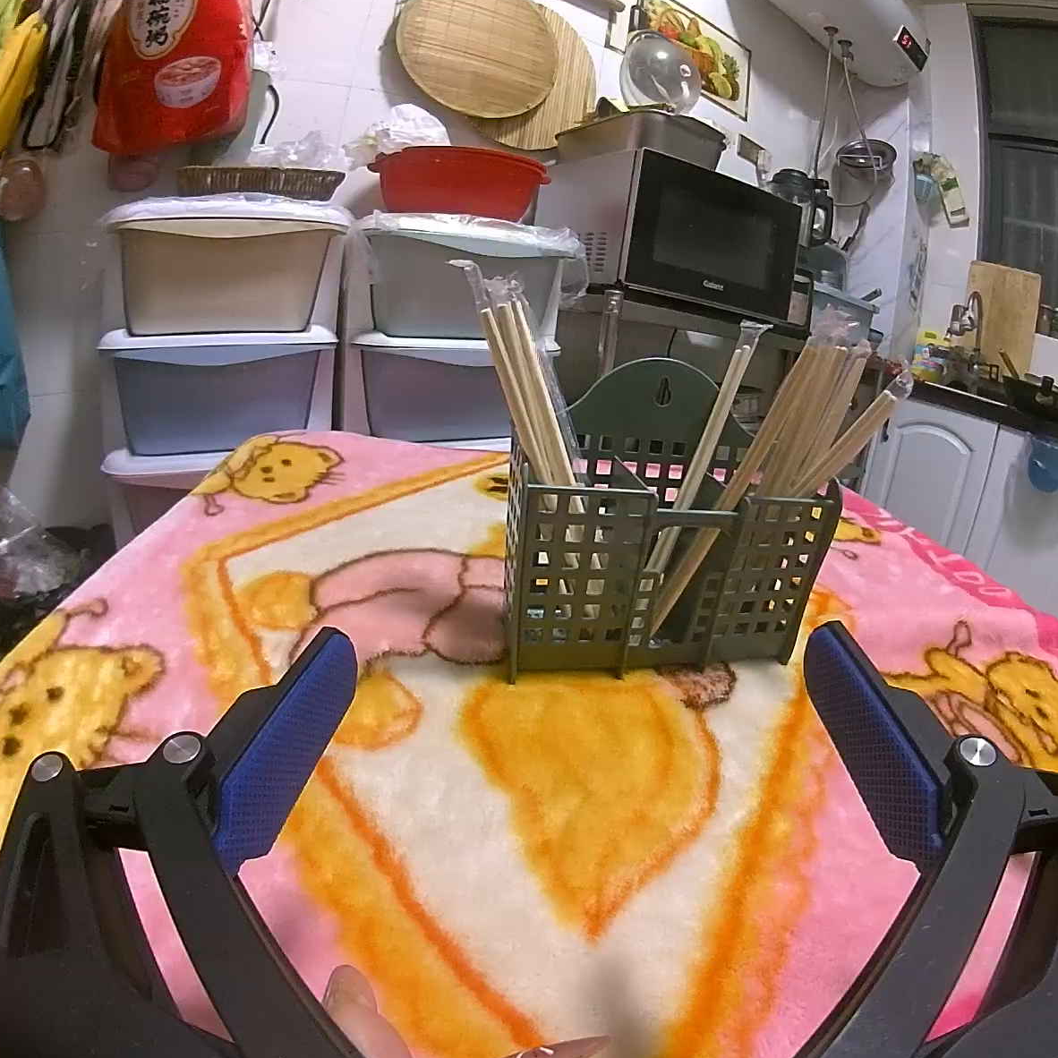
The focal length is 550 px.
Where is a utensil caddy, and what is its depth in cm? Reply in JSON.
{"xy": [580, 588], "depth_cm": 26.6}
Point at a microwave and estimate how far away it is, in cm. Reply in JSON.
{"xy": [669, 228], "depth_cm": 88.7}
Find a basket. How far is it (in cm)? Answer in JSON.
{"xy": [192, 180], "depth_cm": 52.0}
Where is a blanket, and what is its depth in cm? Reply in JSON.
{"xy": [654, 858], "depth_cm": 17.1}
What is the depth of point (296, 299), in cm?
65.6
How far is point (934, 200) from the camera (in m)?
1.689
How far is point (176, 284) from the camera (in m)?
0.536
